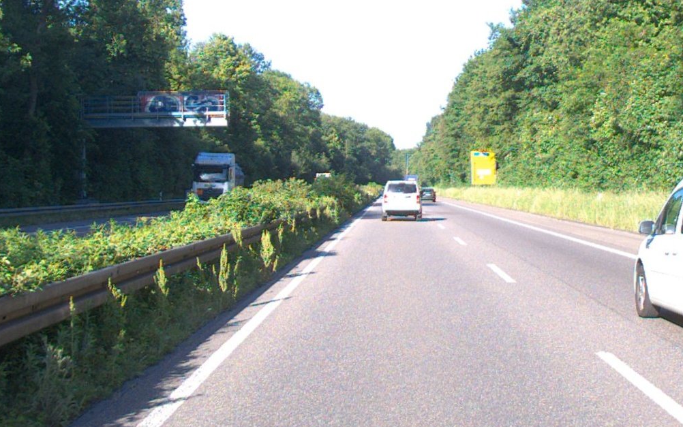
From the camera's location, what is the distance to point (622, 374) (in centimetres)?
901

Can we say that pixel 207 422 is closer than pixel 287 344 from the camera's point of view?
Yes

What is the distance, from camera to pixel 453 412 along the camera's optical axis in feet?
24.6

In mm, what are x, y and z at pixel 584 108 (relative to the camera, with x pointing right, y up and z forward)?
(14232, 5875, 63636)

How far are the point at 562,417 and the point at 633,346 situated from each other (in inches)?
134

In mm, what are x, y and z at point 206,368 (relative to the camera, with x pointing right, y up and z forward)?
(-1120, -1225, 9312)

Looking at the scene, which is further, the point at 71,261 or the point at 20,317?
the point at 71,261

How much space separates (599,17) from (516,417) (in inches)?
2541

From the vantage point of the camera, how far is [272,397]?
8080 mm

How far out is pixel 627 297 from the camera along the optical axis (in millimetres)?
15213

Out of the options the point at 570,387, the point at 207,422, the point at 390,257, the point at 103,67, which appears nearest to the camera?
the point at 207,422

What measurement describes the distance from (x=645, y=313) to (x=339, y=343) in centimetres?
454

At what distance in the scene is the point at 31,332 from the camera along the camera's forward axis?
7938 millimetres

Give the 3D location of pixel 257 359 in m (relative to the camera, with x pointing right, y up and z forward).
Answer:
(-0.73, -1.22, 9.77)

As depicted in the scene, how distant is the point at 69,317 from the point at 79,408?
1447 millimetres

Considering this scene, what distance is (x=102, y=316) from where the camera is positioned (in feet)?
31.0

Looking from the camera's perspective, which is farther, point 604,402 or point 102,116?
point 102,116

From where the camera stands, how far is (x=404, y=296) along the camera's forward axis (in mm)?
15250

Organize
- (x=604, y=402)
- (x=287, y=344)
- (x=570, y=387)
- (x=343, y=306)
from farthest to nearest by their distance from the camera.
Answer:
(x=343, y=306) → (x=287, y=344) → (x=570, y=387) → (x=604, y=402)

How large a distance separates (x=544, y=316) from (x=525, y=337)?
185cm

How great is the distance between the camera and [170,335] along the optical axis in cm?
1034

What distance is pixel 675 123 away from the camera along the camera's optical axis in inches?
1695

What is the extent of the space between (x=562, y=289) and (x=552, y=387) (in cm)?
803
